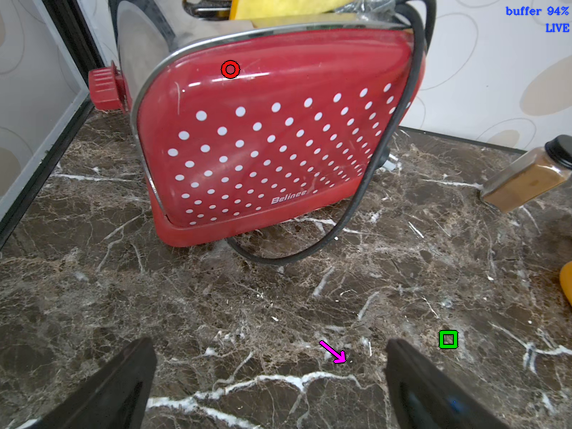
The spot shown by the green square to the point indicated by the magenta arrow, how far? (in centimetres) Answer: Approx. 12.7 cm
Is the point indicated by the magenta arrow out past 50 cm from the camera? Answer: No
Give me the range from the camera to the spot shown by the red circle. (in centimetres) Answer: Approx. 13.0 cm
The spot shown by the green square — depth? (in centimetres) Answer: Approx. 28.1 cm
